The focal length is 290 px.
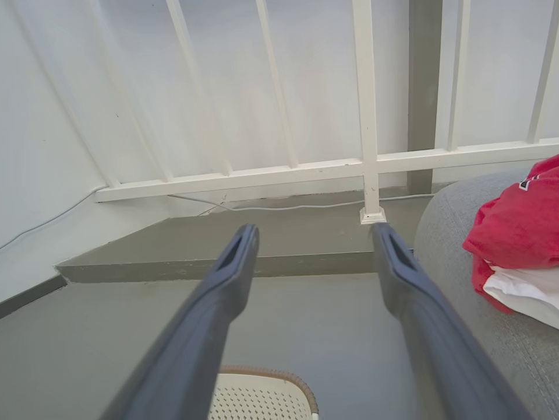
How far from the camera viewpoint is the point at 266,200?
3.489 feet

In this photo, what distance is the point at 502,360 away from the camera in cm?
22.2

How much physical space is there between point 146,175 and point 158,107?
0.24 metres

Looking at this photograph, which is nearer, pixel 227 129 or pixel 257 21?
pixel 257 21

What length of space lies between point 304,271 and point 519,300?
1.904ft

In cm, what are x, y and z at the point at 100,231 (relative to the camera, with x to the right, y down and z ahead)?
(-59.5, 7.3, 100.1)

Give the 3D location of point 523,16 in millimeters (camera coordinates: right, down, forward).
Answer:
(637, -508, 658)

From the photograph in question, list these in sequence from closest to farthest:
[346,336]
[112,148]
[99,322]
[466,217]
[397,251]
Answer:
1. [397,251]
2. [466,217]
3. [346,336]
4. [99,322]
5. [112,148]

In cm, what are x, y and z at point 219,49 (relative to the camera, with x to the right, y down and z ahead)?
(-18.2, -49.2, 88.2)

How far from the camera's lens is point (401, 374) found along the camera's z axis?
0.51 m

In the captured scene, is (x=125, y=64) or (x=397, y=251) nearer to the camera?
(x=397, y=251)

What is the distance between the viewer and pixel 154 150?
0.82 m

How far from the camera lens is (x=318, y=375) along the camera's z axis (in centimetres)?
54.2

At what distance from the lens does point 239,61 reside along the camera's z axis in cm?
89.0

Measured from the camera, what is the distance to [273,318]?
68.3 cm

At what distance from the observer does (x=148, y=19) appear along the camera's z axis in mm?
875

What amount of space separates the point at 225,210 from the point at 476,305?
2.887 feet

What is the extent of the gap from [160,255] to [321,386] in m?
0.60

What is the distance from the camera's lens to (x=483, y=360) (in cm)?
5.6

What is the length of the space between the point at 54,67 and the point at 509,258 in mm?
1048

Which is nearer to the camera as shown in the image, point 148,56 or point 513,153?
point 513,153

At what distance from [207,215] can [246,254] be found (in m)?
0.99

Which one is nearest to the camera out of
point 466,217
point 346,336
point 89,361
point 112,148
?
point 466,217
